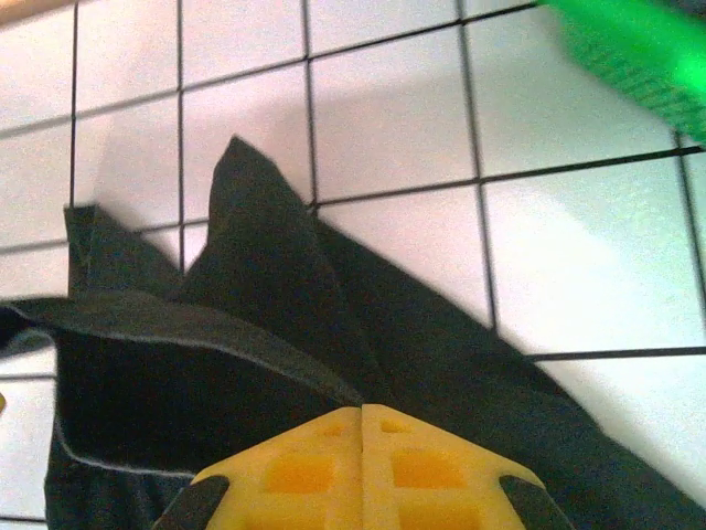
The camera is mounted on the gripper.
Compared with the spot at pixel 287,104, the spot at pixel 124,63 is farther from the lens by 1.8 inches.
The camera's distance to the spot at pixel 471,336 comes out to 9.3 inches.
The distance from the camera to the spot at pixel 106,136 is 13.0 inches.
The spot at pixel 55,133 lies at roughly 13.6 inches from the camera.
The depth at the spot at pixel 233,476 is 2.5 inches.
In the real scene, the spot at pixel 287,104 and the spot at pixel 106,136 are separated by 5.9 inches, point to point.
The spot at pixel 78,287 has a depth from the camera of 12.4 inches.
